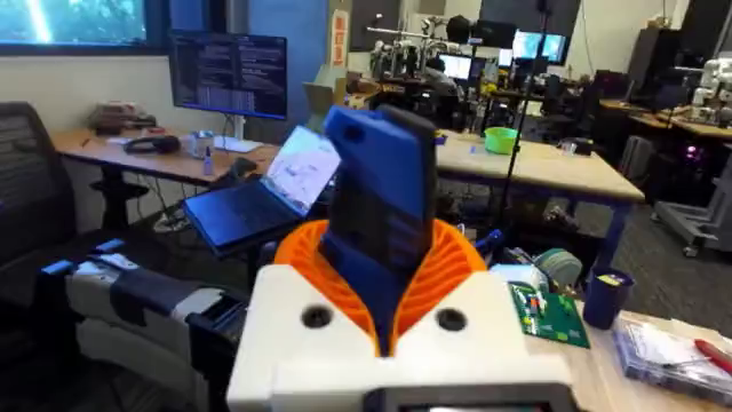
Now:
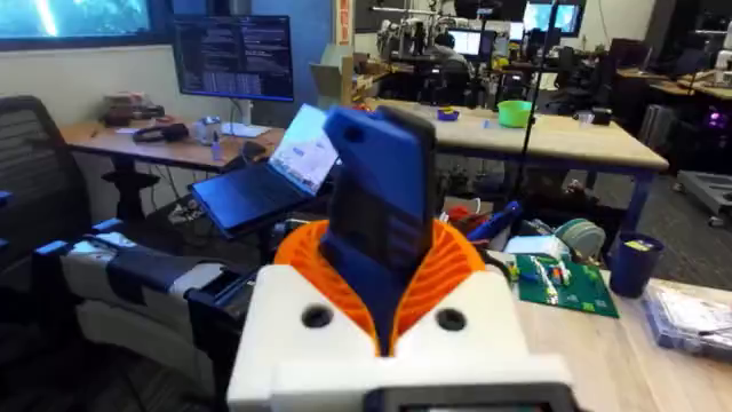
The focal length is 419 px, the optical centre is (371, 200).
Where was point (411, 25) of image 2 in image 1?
[403, 47]
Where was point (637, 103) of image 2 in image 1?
[618, 134]
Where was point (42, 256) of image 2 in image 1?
[48, 275]
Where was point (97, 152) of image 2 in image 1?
[88, 161]
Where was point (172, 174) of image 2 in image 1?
[160, 186]
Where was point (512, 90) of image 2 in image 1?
[499, 118]
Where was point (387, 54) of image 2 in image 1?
[379, 73]
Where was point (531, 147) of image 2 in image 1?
[515, 173]
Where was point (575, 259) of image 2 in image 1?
[553, 288]
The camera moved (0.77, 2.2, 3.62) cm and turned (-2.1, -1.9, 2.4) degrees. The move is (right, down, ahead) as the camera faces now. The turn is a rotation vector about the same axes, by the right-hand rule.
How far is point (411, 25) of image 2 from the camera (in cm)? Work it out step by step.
Same point in image 1: (403, 47)
Lens distortion: small
Corrected for the turn = (403, 47) rotated by (2.1, 1.9, -2.4) degrees = (411, 27)
Shift in y = 27 - 25 = 2 px, too small to triangulate
Depth ~ 508.2 cm
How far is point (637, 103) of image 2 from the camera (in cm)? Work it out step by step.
Same point in image 1: (618, 134)
Lens distortion: small
Corrected for the turn = (618, 134) rotated by (2.1, 1.9, -2.4) degrees = (636, 106)
Shift in y = 106 - 103 = 3 px, too small to triangulate
Depth ~ 541.0 cm
